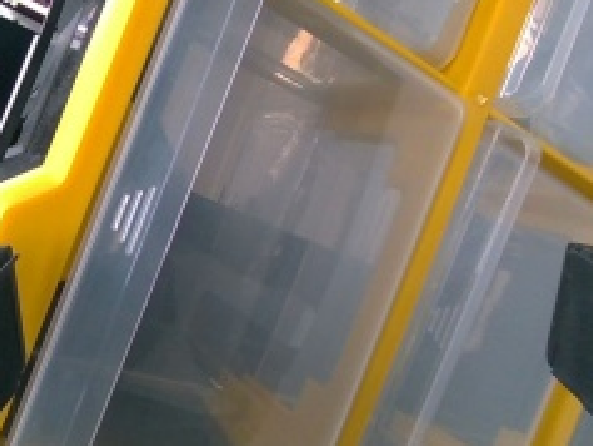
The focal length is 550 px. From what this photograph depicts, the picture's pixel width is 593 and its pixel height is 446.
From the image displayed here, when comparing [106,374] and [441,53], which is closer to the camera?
[106,374]

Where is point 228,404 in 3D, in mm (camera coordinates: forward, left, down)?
(130, 17, 44)

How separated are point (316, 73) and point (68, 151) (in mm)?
61

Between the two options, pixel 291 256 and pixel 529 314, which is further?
pixel 529 314

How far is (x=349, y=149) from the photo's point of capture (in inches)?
5.40

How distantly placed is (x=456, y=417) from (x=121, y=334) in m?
0.122

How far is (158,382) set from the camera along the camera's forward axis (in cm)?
12.0

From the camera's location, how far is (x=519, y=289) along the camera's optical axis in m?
0.187

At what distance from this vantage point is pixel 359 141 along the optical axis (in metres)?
0.138

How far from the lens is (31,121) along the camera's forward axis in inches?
5.68

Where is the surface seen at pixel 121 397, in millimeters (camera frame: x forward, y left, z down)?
(116, 39, 39)

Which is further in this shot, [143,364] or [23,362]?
[143,364]

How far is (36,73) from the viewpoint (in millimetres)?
149

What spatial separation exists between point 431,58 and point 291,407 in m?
0.099

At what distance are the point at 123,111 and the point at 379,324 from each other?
0.087 metres

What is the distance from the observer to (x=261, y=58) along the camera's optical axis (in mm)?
124

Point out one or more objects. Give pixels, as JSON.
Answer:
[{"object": "clear drawer", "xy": [261, 241]}]

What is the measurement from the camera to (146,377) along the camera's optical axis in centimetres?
11.9
